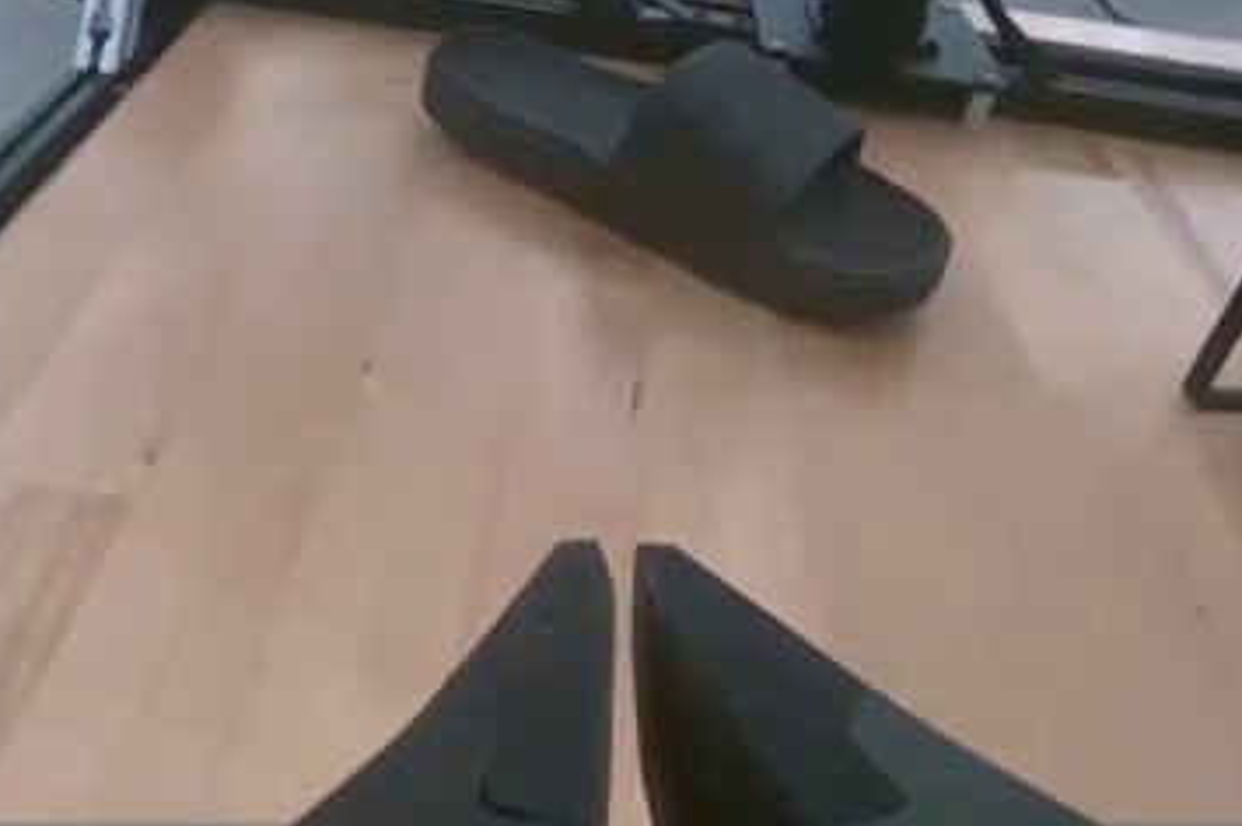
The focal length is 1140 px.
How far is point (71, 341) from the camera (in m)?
0.365
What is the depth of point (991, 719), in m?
0.287
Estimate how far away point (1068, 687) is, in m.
0.298
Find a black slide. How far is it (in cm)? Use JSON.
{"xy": [708, 159], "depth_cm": 41.8}
